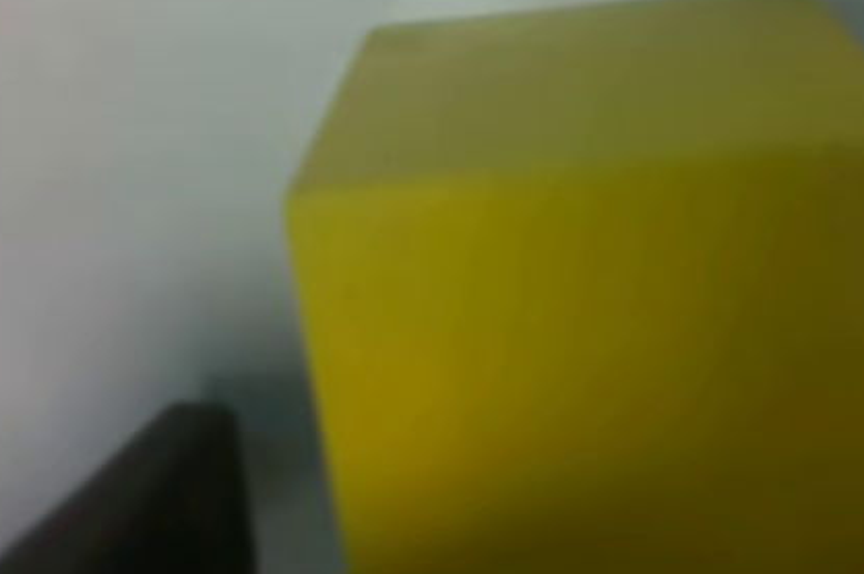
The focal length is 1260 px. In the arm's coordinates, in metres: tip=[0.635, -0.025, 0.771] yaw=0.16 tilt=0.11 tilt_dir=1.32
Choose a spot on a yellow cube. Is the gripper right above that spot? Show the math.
Yellow cube: pixel (616, 248)
Where the gripper would land: (561, 449)
Gap right in the picture ≈ 0.001 m
Gap up in the picture ≈ 0.032 m
Picture right, in the arm's axes = (cos(yaw), sin(yaw)) = (cos(0.16), sin(0.16)) = (0.987, 0.159)
Picture up, in the arm's axes = (-sin(yaw), cos(yaw)) = (-0.159, 0.987)
Move = gap right · picture right + gap up · picture up = 0.001 · (0.987, 0.159) + 0.032 · (-0.159, 0.987) = (-0.004, 0.032) m
New position = tip + move = (0.635, -0.025) + (-0.004, 0.032) = (0.631, 0.007) m
Length of the move = √((-0.004)² + 0.032²) = 0.032 m
Lined up (within 0.02 m)? 0.032 ≥ 0.02, so no
